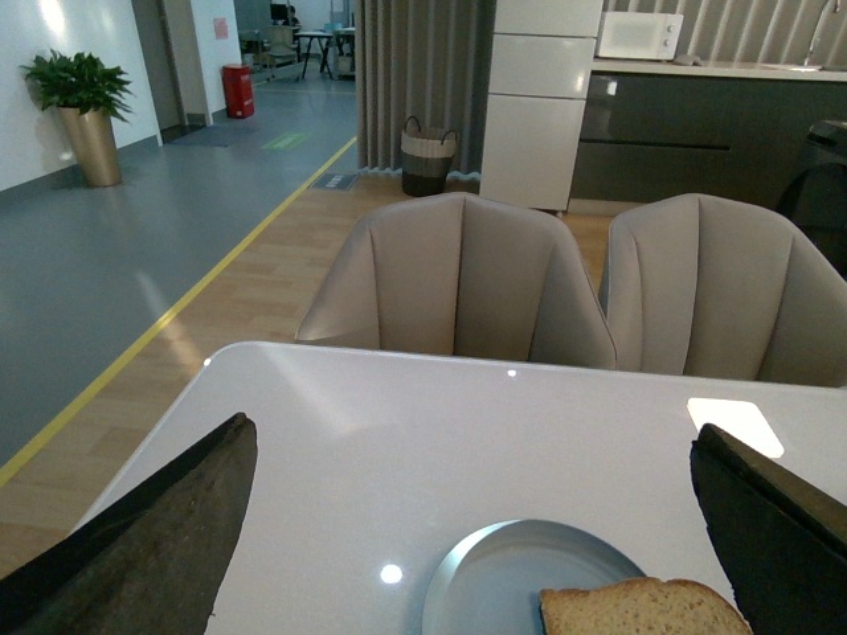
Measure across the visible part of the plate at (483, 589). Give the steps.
Actual size: about 16.6 cm
Edges: (433, 577), (630, 577)
Apparent size = 630 - 433 = 197 px
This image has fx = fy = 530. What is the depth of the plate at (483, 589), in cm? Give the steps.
Depth = focal length * actual size / apparent size = 530 * 16.6 / 197 = 44.7 cm
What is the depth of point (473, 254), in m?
0.823
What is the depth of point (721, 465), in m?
0.089
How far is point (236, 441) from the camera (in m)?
0.089
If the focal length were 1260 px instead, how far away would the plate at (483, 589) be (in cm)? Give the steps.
Depth = focal length * actual size / apparent size = 1260 * 16.6 / 197 = 106.2 cm
